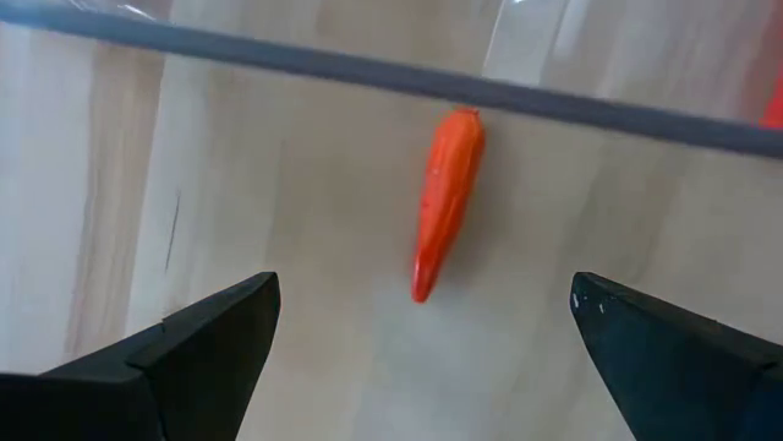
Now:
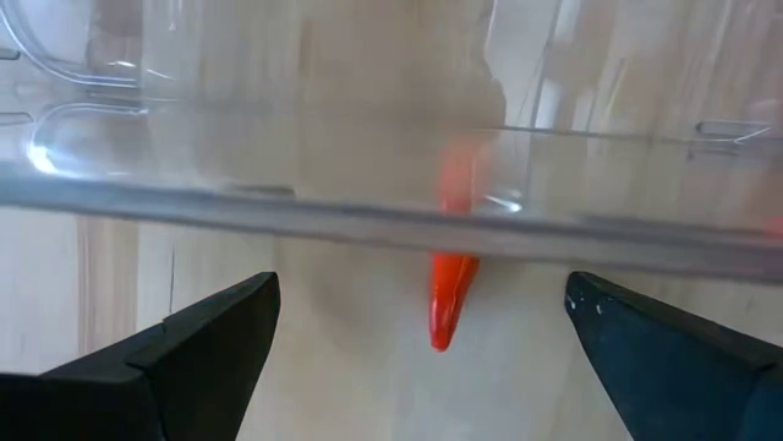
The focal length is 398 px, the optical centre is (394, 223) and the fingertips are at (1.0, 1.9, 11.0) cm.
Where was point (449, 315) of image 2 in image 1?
[429, 274]
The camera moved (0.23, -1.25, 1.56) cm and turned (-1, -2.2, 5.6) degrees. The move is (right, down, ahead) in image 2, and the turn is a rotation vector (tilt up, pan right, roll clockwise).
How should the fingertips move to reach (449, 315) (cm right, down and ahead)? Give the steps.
Match in image 1: (429, 274)
Lens distortion: small
Without the rotation = (429, 274) rotated by (1, 2.2, -5.6) degrees = (449, 263)
Parallax in y = 263 − 315 = -52 px
Pixels from centre = 263 − 223 = 40 px
Depth = (focal length × move down − pixels from centre × move ahead) / parallax = (398 × (-1.25) − 40 × 1.56) / (-52) = (-497.5 − 62.4) / (-52) = -559.9 / (-52) = 10.8 cm
Right of the camera = (x − centre x) × depth / focal length = (449 − 394) × 10.8 / 398 = 1.5 cm
Down from the camera = (y − centre y) × depth / focal length = (315 − 223) × 10.8 / 398 = 2.5 cm
Offset = (right, down, depth) − fingertips = (1.5, 2.5, 10.8) − (1.0, 1.9, 11.0) = (0.5, 0.6, -0.2) cm
Between the fingers? yes
